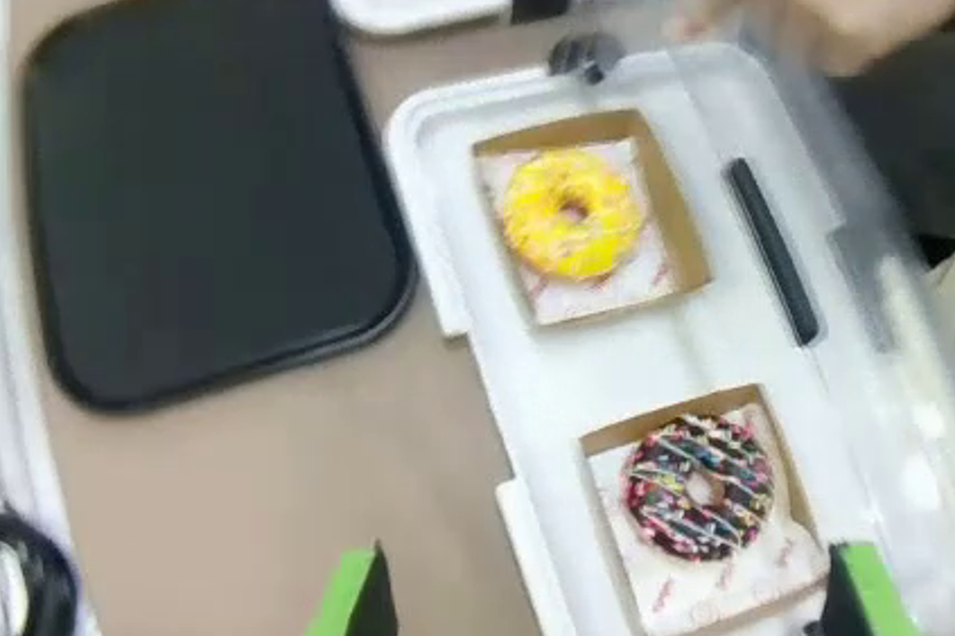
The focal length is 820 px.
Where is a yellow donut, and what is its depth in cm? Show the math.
Pixel: (572, 219)
Edge pixels: (520, 167), (618, 264)
Apparent size = sqrt((618 - 520)^2 + (264 - 167)^2) = 138 px
Real size: about 9.1 cm
Depth = focal length * real size / apparent size = 820 * 9.1 / 138 = 54.1 cm
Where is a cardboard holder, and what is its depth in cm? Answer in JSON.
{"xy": [612, 125], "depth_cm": 57.5}
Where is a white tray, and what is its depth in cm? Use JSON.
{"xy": [558, 382], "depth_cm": 52.4}
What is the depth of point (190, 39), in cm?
56.7
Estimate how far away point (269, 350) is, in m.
0.503
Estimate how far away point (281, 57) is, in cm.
57.3
